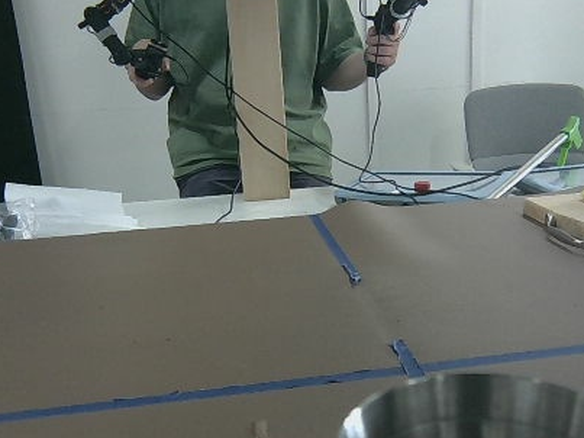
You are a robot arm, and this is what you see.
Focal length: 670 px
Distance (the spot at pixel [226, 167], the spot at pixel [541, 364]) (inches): 49.6
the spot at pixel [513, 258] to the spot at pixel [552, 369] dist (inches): 8.2
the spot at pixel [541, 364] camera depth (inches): 14.7
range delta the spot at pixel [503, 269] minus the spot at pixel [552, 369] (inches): 6.8
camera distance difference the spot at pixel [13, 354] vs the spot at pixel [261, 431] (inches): 4.5
